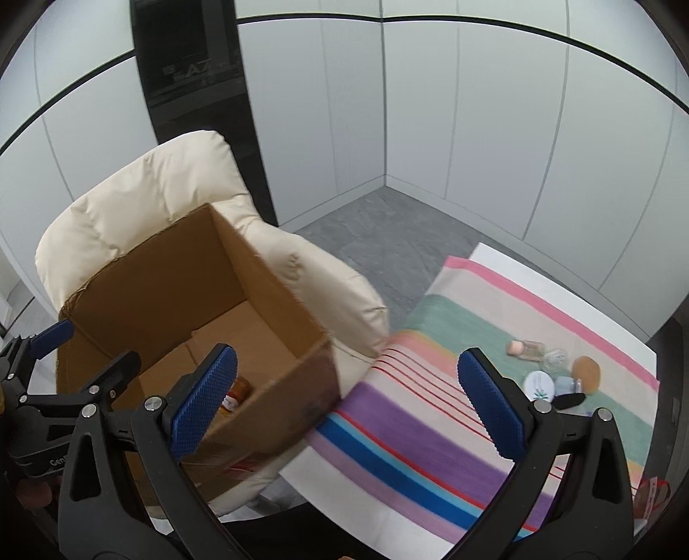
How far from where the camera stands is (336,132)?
1.162 meters

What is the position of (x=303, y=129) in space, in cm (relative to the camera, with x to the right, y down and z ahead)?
(-18.6, -62.0, 103.6)

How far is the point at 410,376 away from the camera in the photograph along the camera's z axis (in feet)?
1.083

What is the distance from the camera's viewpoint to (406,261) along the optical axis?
113.5cm

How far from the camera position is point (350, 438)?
27.8 centimetres

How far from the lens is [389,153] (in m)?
1.432

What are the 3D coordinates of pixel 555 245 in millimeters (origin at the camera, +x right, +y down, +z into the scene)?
(946, -116, 916)

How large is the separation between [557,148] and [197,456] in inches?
49.40

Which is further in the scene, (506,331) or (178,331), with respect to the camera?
(178,331)

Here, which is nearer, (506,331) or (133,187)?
(506,331)

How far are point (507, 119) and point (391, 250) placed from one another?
79.8 centimetres

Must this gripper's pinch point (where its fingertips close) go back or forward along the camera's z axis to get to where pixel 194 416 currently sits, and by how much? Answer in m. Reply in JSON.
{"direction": "back", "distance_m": 0.063}

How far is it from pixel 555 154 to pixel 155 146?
147.4cm

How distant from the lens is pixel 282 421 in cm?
22.6

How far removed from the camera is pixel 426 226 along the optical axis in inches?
51.05

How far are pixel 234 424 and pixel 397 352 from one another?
0.251 m

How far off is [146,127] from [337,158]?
91.4 centimetres

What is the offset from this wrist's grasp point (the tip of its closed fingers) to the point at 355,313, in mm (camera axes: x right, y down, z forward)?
(12, 21, 234)

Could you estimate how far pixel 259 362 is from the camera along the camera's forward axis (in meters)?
0.397

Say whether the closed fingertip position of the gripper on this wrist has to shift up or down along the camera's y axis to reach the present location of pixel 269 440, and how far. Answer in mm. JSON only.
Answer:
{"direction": "down", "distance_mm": 143}

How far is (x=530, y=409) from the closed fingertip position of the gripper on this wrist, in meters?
0.090

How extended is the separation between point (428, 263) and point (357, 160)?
26.85 inches

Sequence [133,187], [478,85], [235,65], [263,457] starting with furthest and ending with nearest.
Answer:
[478,85] → [235,65] → [133,187] → [263,457]

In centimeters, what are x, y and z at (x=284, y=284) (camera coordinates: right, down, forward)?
(-5.4, 1.2, 22.9)

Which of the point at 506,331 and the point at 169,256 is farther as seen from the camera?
the point at 506,331

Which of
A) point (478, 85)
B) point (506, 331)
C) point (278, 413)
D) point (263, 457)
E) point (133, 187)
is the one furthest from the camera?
point (478, 85)

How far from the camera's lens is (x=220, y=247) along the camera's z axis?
0.382 metres
